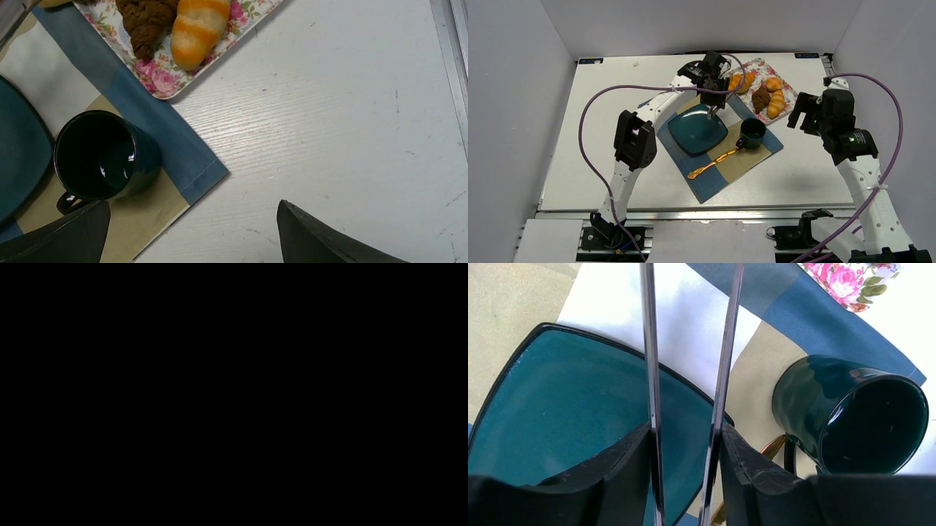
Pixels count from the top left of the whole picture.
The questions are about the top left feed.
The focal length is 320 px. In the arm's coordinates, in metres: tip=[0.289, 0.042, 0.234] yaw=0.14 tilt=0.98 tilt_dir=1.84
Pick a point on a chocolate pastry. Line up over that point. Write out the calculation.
Chocolate pastry: at (146, 9)
Where the gripper would land: (236, 203)
Offset right in the image ~ -0.094 m
Offset up in the image ~ 0.211 m
Image right, in the arm's axes = (cos(yaw), sin(yaw)) = (cos(0.14), sin(0.14)) = (0.990, 0.140)
Image up, in the arm's axes = (-sin(yaw), cos(yaw)) = (-0.140, 0.990)
Move = offset right * image right + offset up * image up = -0.094 * (0.990, 0.140) + 0.211 * (-0.140, 0.990) = (-0.123, 0.196) m
Goal = tip + move = (0.289, 0.042) + (-0.123, 0.196) = (0.166, 0.238) m
Length of the move = sqrt((-0.123)**2 + 0.196**2) = 0.231 m
Lined up before the move (within 0.02 m)? 0.231 >= 0.02, so no
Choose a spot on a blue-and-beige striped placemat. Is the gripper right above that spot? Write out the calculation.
Blue-and-beige striped placemat: at (185, 157)
Where the gripper would land: (236, 203)
Offset right in the image ~ -0.058 m
Offset up in the image ~ 0.053 m
Image right, in the arm's axes = (cos(yaw), sin(yaw)) = (cos(0.14), sin(0.14)) = (0.990, 0.140)
Image up, in the arm's axes = (-sin(yaw), cos(yaw)) = (-0.140, 0.990)
Move = offset right * image right + offset up * image up = -0.058 * (0.990, 0.140) + 0.053 * (-0.140, 0.990) = (-0.065, 0.044) m
Goal = tip + move = (0.289, 0.042) + (-0.065, 0.044) = (0.224, 0.086) m
Length of the move = sqrt((-0.065)**2 + 0.044**2) = 0.078 m
Lined up (within 0.02 m)? 0.078 >= 0.02, so no
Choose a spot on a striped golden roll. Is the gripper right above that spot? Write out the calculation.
Striped golden roll: at (199, 17)
Where the gripper would land: (236, 203)
Offset right in the image ~ -0.037 m
Offset up in the image ~ 0.201 m
Image right, in the arm's axes = (cos(yaw), sin(yaw)) = (cos(0.14), sin(0.14)) = (0.990, 0.140)
Image up, in the arm's axes = (-sin(yaw), cos(yaw)) = (-0.140, 0.990)
Move = offset right * image right + offset up * image up = -0.037 * (0.990, 0.140) + 0.201 * (-0.140, 0.990) = (-0.065, 0.194) m
Goal = tip + move = (0.289, 0.042) + (-0.065, 0.194) = (0.224, 0.236) m
Length of the move = sqrt((-0.065)**2 + 0.194**2) = 0.205 m
Lined up (within 0.02 m)? 0.205 >= 0.02, so no
